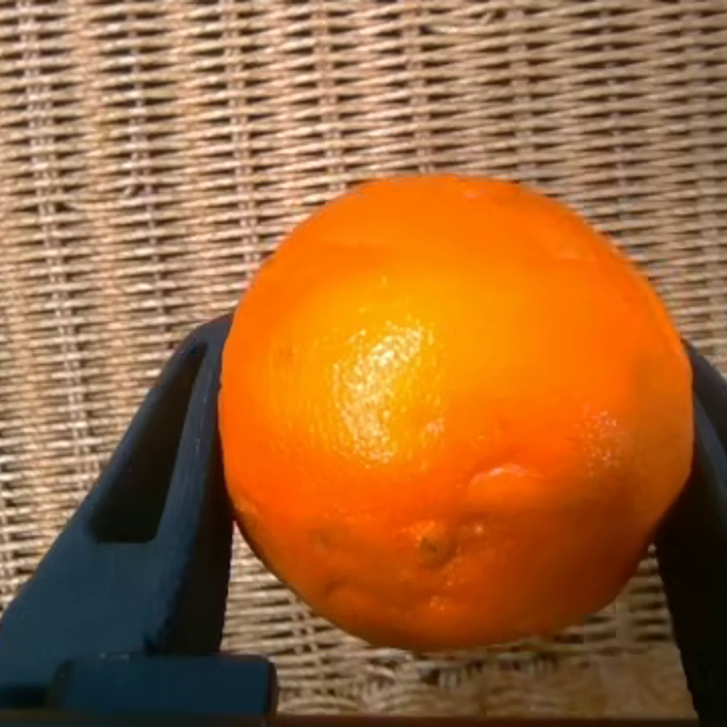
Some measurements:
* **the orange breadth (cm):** 6.4
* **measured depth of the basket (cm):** 19.9
